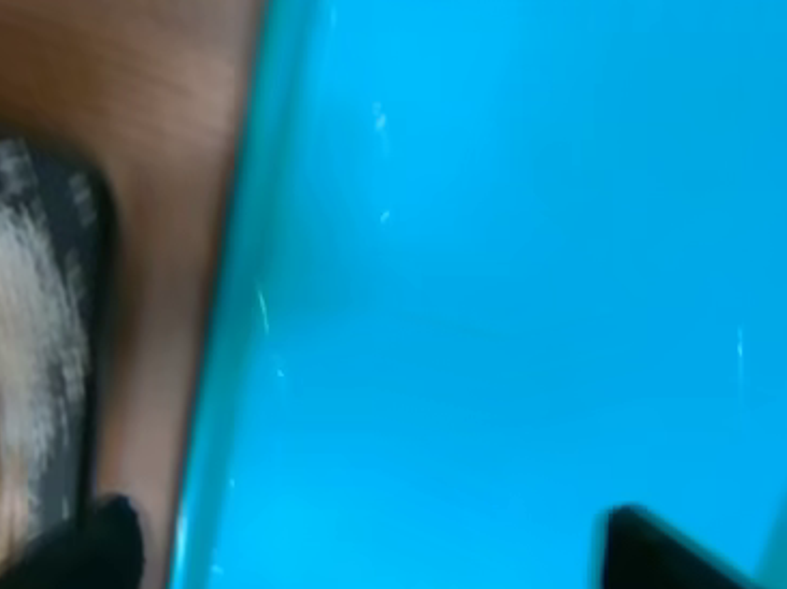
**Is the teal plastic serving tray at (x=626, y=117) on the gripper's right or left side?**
Right.

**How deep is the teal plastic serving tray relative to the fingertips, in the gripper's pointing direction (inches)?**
About 8 in.

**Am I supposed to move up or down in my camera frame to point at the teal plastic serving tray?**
Up.

